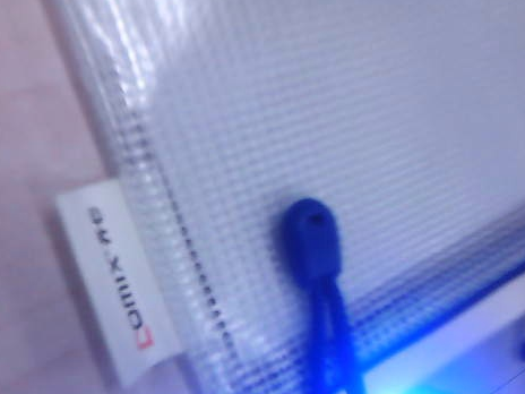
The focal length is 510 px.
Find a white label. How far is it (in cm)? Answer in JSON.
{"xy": [127, 300], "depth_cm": 11.0}
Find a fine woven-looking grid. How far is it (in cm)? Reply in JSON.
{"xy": [444, 122], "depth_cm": 14.8}
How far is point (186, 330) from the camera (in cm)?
11.7
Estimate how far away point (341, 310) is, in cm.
12.8
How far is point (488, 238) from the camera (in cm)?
16.2
